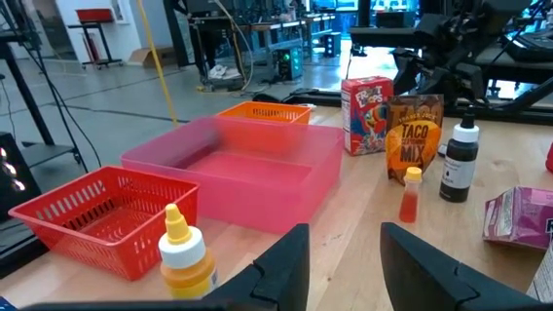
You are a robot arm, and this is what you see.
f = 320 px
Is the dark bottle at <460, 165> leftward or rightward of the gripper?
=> right
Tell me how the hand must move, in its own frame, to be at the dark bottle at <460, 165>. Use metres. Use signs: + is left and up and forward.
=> (-0.163, -0.058, 0.263)
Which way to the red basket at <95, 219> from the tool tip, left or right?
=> left
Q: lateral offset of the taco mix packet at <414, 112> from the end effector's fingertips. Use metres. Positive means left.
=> -0.118
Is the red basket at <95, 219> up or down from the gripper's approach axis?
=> down
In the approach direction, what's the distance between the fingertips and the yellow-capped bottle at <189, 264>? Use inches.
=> 2.8
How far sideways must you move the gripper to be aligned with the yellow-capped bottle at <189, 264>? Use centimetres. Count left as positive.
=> 9.0
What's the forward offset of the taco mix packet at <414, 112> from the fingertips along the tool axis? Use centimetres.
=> 31.6
